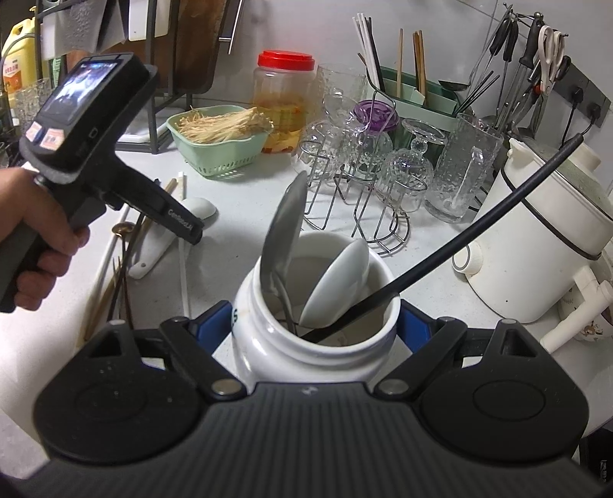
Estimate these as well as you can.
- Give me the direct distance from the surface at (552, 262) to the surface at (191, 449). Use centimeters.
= 31.6
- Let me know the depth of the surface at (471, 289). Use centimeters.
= 30.9
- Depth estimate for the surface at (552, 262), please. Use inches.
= 8.2
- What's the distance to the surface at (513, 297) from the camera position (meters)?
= 0.257
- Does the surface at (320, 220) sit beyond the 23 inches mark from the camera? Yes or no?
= No.
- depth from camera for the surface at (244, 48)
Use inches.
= 16.9
